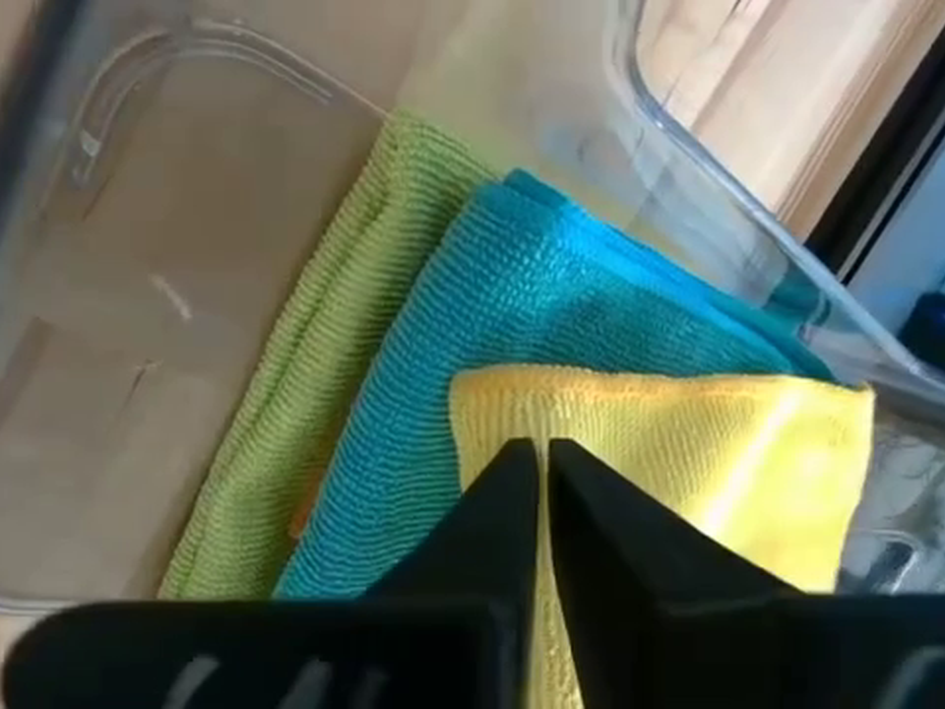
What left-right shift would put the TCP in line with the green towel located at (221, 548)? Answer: 7.4 centimetres to the left
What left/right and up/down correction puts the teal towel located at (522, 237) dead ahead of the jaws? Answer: 0.2 centimetres to the left, then 3.4 centimetres up
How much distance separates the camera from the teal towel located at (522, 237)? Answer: about 12.5 centimetres
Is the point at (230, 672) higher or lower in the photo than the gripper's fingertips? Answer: lower
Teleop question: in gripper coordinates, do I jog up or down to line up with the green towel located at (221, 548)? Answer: down
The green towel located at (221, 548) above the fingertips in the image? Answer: no
